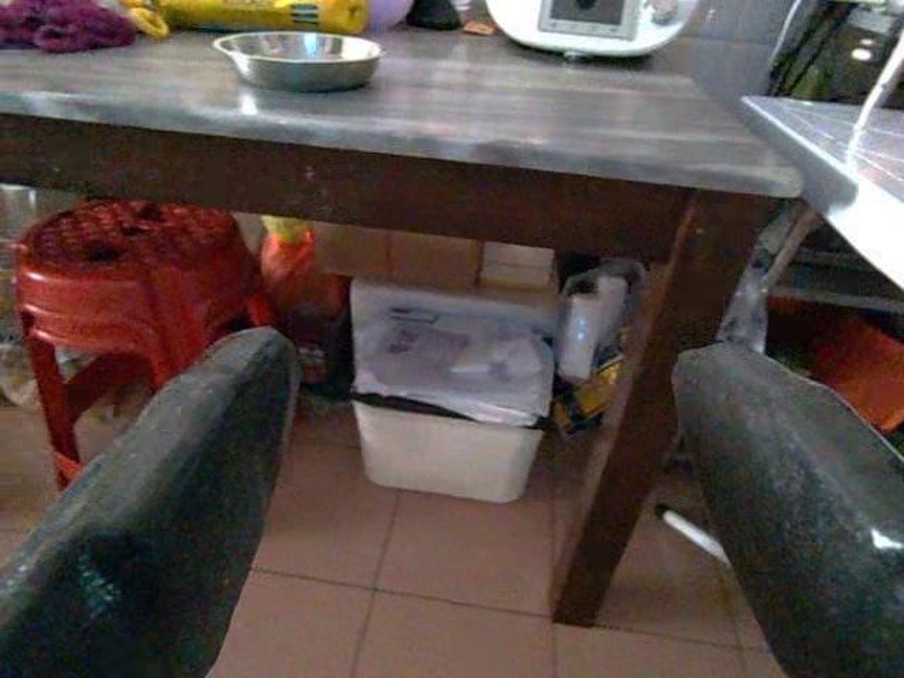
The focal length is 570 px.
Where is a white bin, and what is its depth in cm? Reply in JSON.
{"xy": [425, 452], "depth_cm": 95.4}
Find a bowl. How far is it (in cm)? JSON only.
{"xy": [290, 48], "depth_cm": 56.3}
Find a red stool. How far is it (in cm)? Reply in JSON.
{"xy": [136, 283], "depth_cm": 71.5}
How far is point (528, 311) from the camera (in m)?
1.022
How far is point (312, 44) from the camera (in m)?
0.568
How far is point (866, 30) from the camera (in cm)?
71.6
